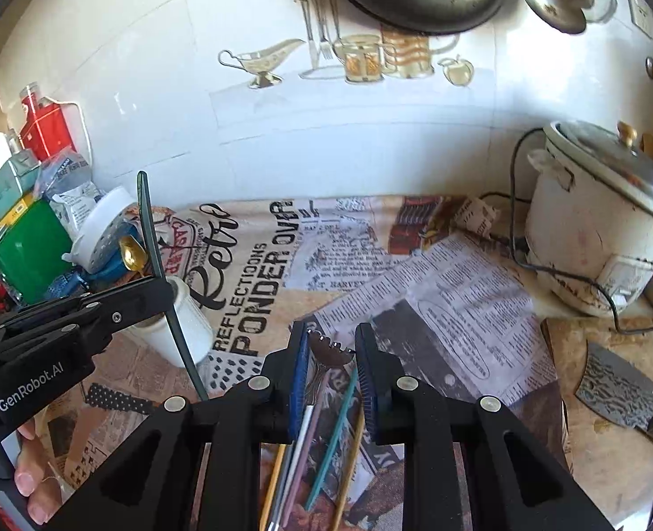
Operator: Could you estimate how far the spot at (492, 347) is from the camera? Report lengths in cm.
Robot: 28
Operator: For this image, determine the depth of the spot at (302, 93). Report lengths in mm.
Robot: 347
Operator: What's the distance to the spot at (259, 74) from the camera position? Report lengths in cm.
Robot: 33
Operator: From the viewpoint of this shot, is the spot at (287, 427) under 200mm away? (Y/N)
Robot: Y
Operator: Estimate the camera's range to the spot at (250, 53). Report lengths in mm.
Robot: 301
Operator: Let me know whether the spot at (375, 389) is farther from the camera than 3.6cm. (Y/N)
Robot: Y
